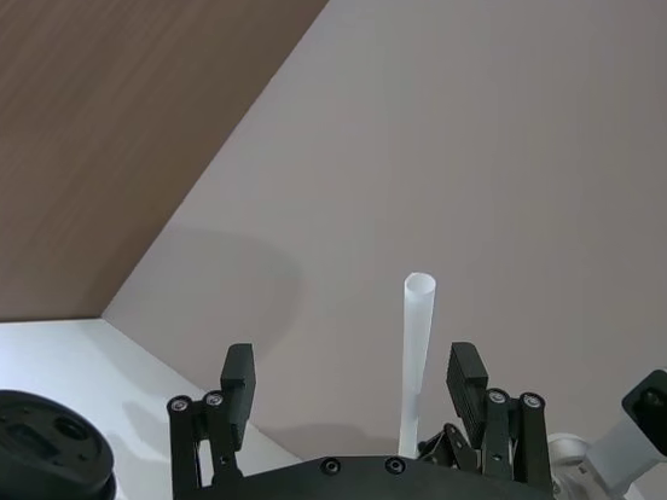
### How far are pixel [349, 156] and pixel [533, 228] from each other? In cm, please. Digits only.
31.7

### Please determine whether pixel [74, 116] is closer to the camera than pixel [644, 397]. (yes/no)
No.

### camera to pixel [201, 358] distance pls
In cm, please. Digits only.
79.4

### Could you work out the distance between pixel [296, 437] and pixel [201, 358]? In cm, please. Digits only.
20.8

